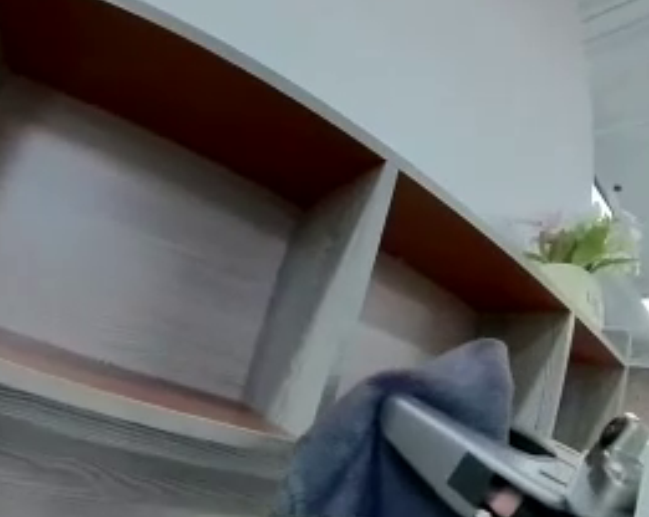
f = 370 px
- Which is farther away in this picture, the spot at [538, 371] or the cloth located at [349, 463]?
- The spot at [538, 371]
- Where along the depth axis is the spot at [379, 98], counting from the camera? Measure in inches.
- 18.4 inches
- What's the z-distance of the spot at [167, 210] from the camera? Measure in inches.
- 12.5 inches
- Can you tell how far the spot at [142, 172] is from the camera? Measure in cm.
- 31.1 centimeters
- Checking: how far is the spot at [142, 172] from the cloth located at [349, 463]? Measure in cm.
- 28.5 centimeters
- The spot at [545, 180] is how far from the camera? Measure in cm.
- 67.3 centimeters
